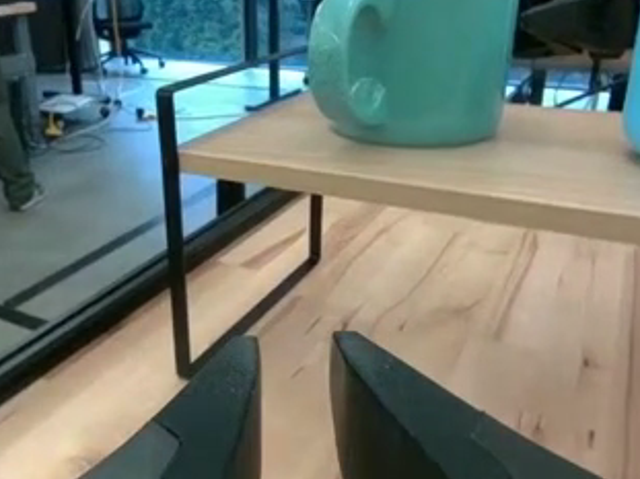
The camera is separated from the teal mug @ (420, 38) by 34 centimetres.
The camera sees pixel (299, 377) at a depth of 43 centimetres.
Looking at pixel (268, 346) and pixel (435, 393), the camera sits closer to pixel (435, 393).
